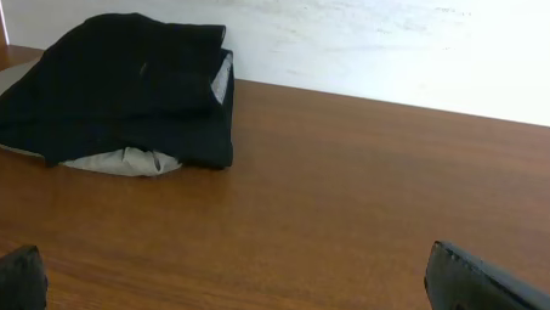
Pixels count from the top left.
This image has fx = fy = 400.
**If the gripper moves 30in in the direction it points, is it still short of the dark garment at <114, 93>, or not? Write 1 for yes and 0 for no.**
0

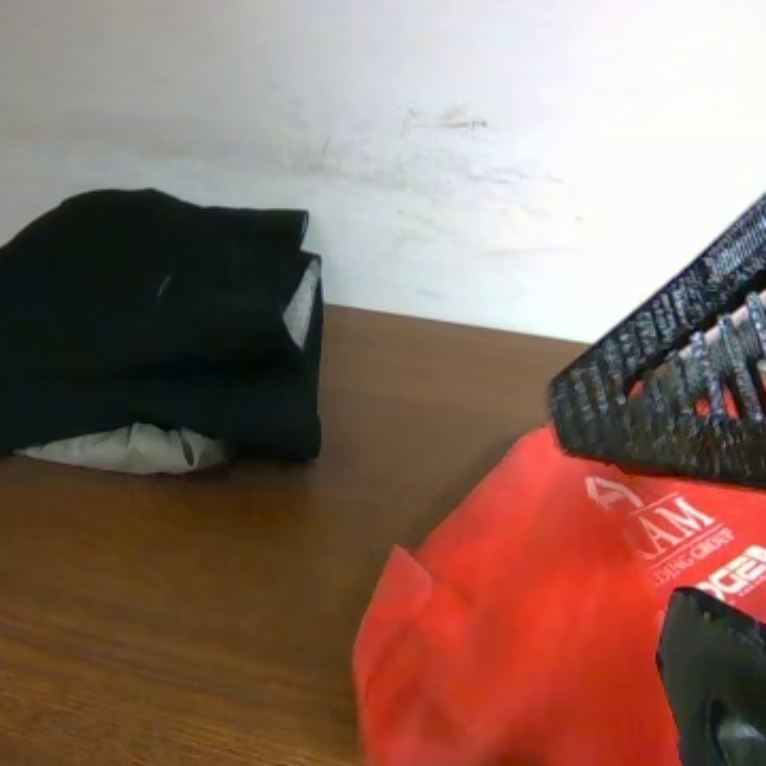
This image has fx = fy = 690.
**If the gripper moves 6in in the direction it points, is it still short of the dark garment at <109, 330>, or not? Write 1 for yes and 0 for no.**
1

